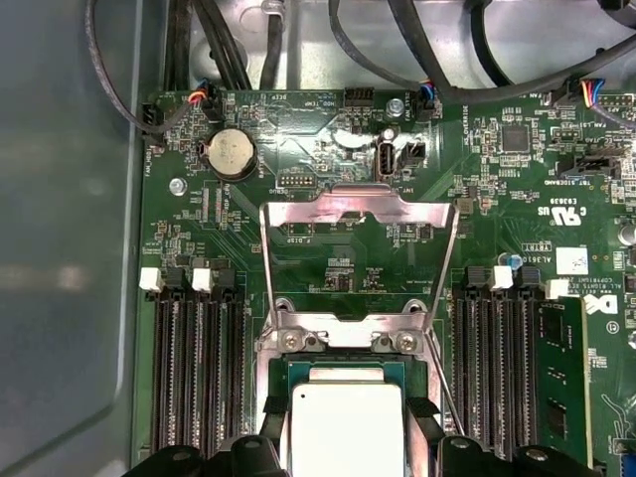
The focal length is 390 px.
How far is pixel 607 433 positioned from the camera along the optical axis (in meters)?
0.16

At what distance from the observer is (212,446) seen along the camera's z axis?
0.16m

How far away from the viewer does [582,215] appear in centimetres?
16.6

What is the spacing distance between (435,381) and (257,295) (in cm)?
8.2

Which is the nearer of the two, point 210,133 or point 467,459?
point 467,459

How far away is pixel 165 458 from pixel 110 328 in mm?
73

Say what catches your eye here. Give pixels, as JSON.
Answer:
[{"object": "cpu cover", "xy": [299, 204]}]

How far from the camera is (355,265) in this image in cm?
16.7

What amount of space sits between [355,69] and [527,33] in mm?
85

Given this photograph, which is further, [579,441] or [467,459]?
[579,441]

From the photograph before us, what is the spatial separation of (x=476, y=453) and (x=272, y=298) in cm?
9.1

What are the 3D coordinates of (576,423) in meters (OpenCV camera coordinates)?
(0.088, 0.061, 0.132)

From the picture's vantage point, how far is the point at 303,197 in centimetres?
17.1

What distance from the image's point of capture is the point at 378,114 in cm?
17.3

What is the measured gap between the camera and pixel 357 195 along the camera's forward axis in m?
0.16

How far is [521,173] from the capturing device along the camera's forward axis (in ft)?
0.55

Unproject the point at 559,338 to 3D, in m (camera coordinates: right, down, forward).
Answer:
(0.089, 0.035, 0.142)

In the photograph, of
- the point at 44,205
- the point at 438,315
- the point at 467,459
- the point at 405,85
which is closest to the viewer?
the point at 467,459
